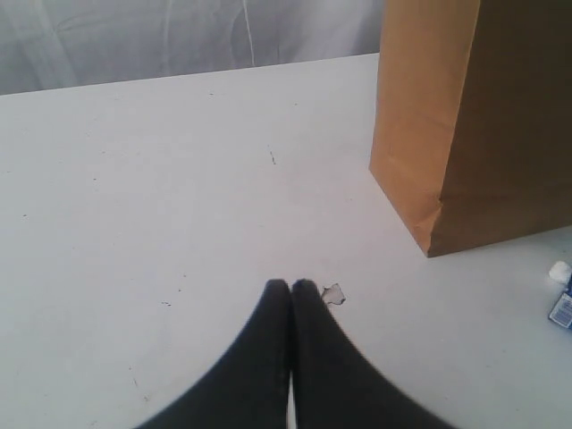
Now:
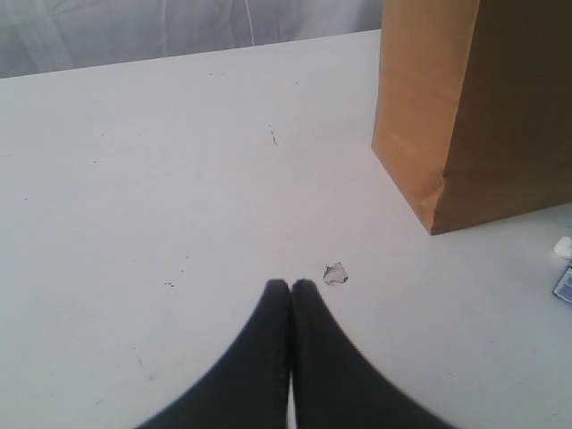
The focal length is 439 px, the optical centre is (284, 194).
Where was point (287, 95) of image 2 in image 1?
[286, 115]
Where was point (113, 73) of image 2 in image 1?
[114, 91]
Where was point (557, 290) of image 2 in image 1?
[552, 315]
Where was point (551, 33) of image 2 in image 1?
[545, 64]
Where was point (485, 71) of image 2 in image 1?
[481, 99]
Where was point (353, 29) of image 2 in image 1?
[352, 52]
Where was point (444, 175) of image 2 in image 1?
[441, 199]
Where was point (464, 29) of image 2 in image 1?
[460, 58]
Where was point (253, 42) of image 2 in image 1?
[253, 63]
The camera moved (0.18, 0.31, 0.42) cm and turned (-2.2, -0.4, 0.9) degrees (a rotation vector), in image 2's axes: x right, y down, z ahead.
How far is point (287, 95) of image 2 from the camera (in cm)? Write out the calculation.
Match in image 1: (286, 115)
Lens distortion: small
With the camera's turn undone = (286, 115) rotated by (2.2, 0.4, -0.9) degrees = (288, 97)
Disparity in y = 97 - 95 = 2 px, too small to triangulate
Depth by eye ≈ 61.4 cm
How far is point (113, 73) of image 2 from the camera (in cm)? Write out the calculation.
Match in image 1: (114, 91)
Lens distortion: small
With the camera's turn undone = (114, 91) rotated by (2.2, 0.4, -0.9) degrees = (114, 76)
Disparity in y = 76 - 73 = 3 px, too small to triangulate
Depth by eye ≈ 69.2 cm
